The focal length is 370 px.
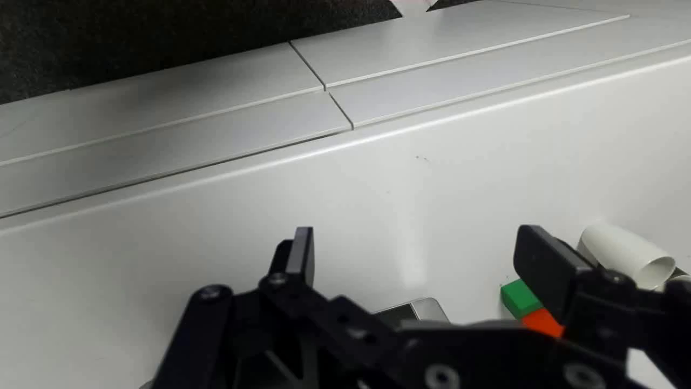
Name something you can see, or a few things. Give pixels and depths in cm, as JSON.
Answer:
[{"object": "microwave", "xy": [432, 309], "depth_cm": 53.4}]

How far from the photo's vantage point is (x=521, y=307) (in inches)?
20.81

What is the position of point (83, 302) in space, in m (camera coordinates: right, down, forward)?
(-0.303, 0.128, 0.438)

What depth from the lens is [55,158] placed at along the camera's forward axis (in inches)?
18.72

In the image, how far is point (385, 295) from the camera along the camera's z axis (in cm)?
54.2

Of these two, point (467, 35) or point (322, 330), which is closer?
point (322, 330)

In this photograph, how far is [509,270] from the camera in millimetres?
555

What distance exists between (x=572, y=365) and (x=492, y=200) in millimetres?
439

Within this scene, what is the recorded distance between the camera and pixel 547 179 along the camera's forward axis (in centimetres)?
47.9

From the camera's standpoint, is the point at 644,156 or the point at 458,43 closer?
the point at 644,156

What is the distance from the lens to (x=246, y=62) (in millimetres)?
719

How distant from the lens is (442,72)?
1.646 ft

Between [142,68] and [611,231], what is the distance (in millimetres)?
946

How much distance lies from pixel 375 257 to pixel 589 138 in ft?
1.00

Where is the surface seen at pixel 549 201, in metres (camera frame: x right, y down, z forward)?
(0.284, 0.011, 0.501)

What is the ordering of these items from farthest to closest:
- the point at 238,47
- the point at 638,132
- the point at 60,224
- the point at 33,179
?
1. the point at 238,47
2. the point at 638,132
3. the point at 33,179
4. the point at 60,224

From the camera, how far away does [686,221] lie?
1.901 ft

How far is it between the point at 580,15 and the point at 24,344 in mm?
930
